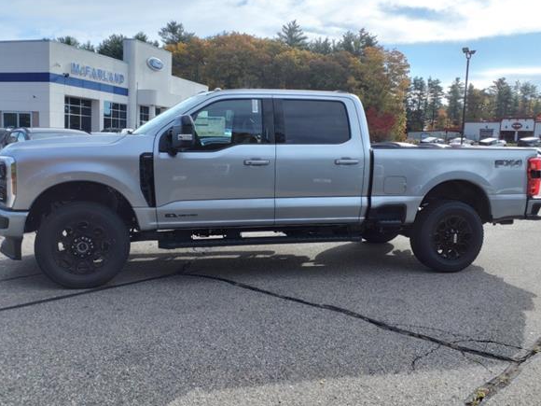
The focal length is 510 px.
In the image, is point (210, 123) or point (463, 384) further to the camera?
point (210, 123)

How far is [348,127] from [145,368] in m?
3.63

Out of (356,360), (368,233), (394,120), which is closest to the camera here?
(356,360)

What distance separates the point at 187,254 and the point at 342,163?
261 centimetres

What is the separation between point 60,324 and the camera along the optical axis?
4.37 metres

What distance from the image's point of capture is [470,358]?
3.81 metres

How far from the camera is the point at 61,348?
3.88 meters

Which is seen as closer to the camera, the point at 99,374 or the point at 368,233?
the point at 99,374

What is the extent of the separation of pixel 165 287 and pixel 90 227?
3.32 ft

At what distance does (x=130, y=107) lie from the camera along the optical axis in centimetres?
4037

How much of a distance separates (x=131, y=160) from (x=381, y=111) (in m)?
76.9

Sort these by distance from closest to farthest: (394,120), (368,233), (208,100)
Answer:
1. (208,100)
2. (368,233)
3. (394,120)

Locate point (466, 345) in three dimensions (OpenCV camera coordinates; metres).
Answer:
(1.54, 1.12, 4.05)

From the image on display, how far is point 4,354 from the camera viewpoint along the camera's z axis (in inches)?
148

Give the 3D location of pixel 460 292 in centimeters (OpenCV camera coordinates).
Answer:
(202, 95, 550)

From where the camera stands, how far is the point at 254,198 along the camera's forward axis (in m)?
5.68

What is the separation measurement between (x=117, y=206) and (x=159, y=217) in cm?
65

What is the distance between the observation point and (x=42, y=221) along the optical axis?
5.38m

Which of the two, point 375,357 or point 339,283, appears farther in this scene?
point 339,283

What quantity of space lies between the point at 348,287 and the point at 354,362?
1.91 meters

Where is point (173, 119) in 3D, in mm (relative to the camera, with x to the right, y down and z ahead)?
(-1043, -889, 5487)

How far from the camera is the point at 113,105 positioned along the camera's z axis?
127 feet

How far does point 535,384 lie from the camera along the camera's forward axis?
11.3 ft
